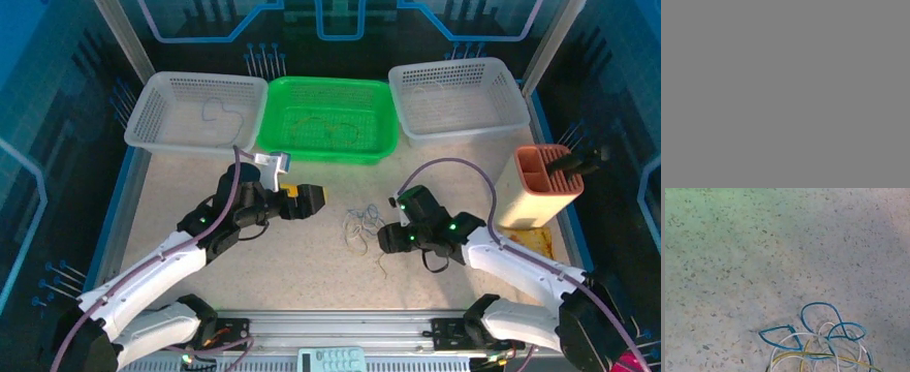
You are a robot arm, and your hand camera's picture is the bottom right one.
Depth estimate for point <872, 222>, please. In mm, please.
I'd estimate 437 mm.
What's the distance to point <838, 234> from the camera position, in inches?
15.7 in, roughly.
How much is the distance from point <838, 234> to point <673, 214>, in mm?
Looks like 170 mm.
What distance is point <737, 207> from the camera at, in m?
Roughly 0.348 m.
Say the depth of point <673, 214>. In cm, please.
31.5 cm, roughly.
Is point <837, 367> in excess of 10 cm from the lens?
Yes.
